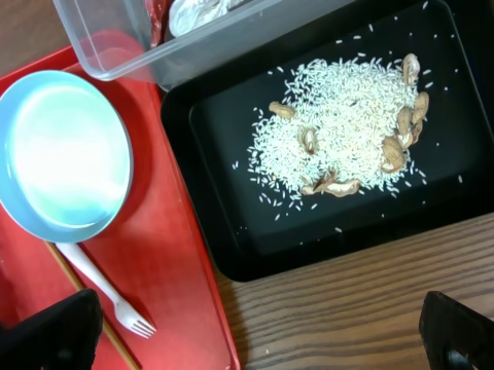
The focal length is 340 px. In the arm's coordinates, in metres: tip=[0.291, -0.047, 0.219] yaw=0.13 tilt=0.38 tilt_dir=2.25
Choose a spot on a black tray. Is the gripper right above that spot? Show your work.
Black tray: pixel (486, 153)
Going straight down, the gripper lands at: (309, 196)
Gap right in the image ≈ 0.145 m
Gap up in the image ≈ 0.043 m
Image right, in the arm's axes = (cos(yaw), sin(yaw)) = (cos(0.13), sin(0.13)) = (0.992, 0.130)
Image up, in the arm's axes = (-sin(yaw), cos(yaw)) = (-0.130, 0.992)
Move = gap right · image right + gap up · image up = 0.145 · (0.992, 0.130) + 0.043 · (-0.130, 0.992) = (0.138, 0.062) m
Target = tip + move = (0.291, -0.047) + (0.138, 0.062) = (0.429, 0.015) m
Length of the move = √(0.138² + 0.062²) = 0.151 m
Lined up (within 0.02 m)? 0.151 ≥ 0.02, so no
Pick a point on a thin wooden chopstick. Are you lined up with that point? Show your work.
Thin wooden chopstick: pixel (74, 281)
Going straight down, the gripper lands at: (309, 196)
Gap right in the image ≈ -0.270 m
Gap up in the image ≈ -0.111 m
Image right, in the arm's axes = (cos(yaw), sin(yaw)) = (cos(0.13), sin(0.13)) = (0.992, 0.130)
Image up, in the arm's axes = (-sin(yaw), cos(yaw)) = (-0.130, 0.992)
Move = gap right · image right + gap up · image up = -0.270 · (0.992, 0.130) + (-0.111) · (-0.130, 0.992) = (-0.253, -0.145) m
Target = tip + move = (0.291, -0.047) + (-0.253, -0.145) = (0.038, -0.192) m
Length of the move = √((-0.253)² + (-0.145)²) = 0.292 m
Lined up (within 0.02 m)? 0.292 ≥ 0.02, so no
